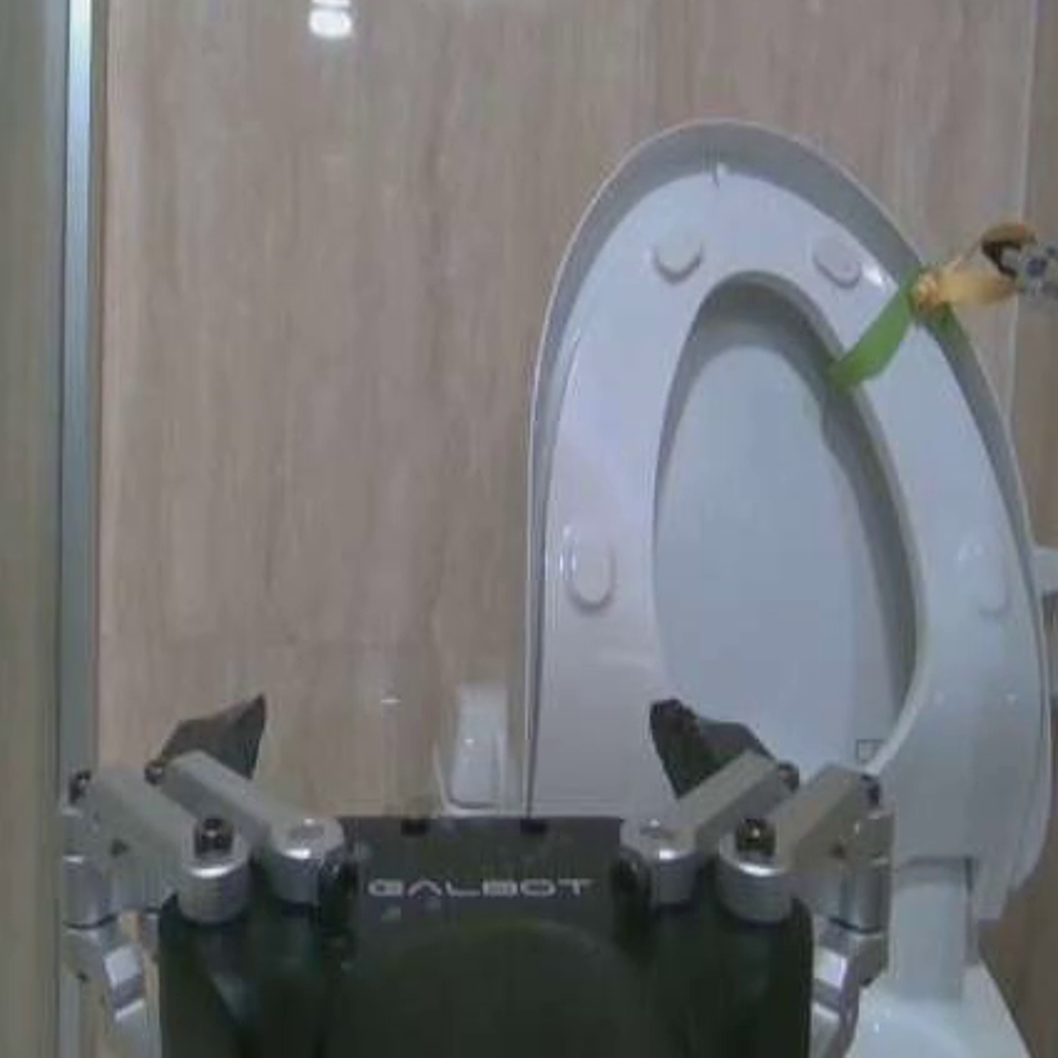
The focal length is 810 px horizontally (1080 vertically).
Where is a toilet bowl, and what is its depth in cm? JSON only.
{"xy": [777, 548], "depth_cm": 64.9}
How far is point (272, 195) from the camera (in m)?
0.861
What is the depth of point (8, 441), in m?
0.725
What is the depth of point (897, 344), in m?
0.626
